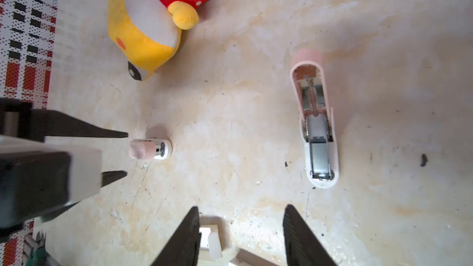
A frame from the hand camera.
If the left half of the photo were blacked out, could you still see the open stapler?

Yes

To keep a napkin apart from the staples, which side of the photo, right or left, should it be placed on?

Left

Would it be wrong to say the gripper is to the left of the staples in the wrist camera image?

No

